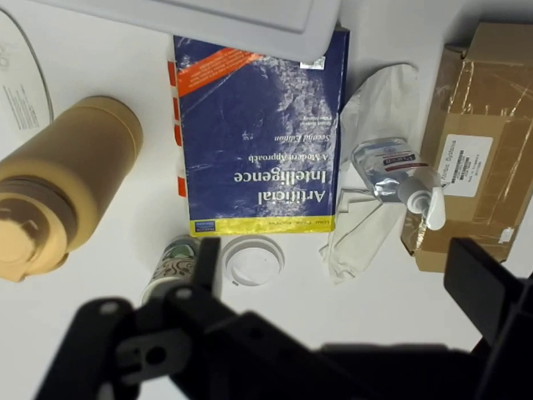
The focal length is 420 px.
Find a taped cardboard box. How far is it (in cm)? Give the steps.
Location: (507, 136)
Opposite edges: (430, 272), (526, 24)
Apparent size = √((526 − 430)² + (272 − 24)²) = 266 px
Real size ≈ 31.3 cm
Distance = focal length × real size / apparent size = 420 × 31.3 / 266 = 49.4 cm
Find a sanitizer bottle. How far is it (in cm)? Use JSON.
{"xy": [393, 167], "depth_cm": 44.8}
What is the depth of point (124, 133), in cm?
44.7
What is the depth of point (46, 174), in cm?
31.3
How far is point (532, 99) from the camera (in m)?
0.453
